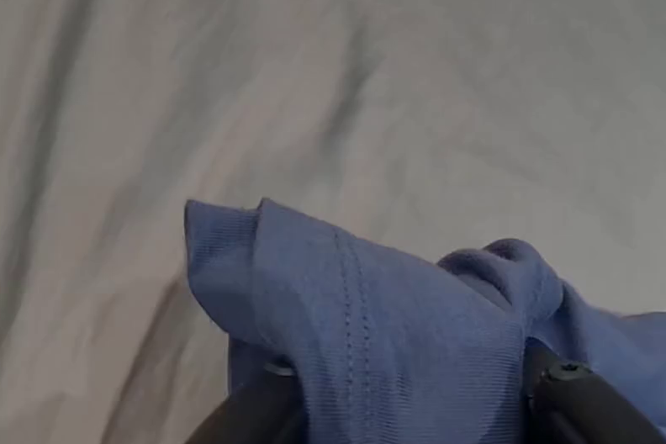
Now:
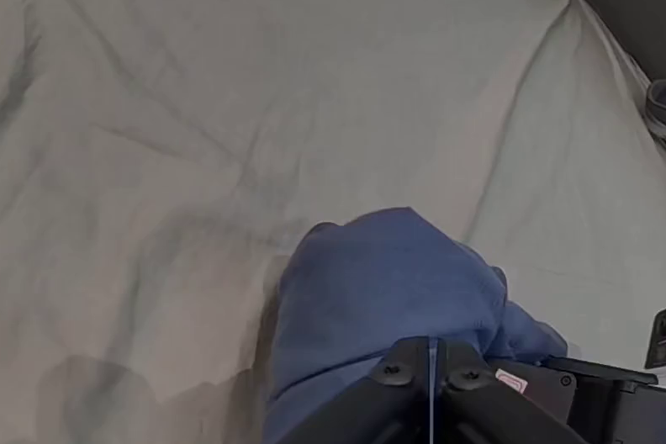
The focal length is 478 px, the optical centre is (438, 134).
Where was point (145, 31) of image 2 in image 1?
[467, 26]
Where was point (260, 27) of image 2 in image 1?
[564, 31]
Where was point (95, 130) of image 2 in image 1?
[453, 144]
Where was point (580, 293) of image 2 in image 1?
out of view
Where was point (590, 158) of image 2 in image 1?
out of view
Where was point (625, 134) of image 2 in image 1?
out of view
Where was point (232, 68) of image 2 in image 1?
[556, 77]
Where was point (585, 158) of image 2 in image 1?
out of view
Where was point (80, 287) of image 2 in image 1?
hidden
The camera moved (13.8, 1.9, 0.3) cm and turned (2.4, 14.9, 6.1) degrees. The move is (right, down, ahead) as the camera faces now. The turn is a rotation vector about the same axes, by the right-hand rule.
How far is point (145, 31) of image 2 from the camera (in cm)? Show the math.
Same point in image 1: (467, 26)
Lens distortion: too large to triangulate
Depth by eye ~ 28.6 cm
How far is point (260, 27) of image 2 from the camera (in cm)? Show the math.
Same point in image 1: (564, 31)
Lens distortion: too large to triangulate
Depth by eye ~ 36.4 cm
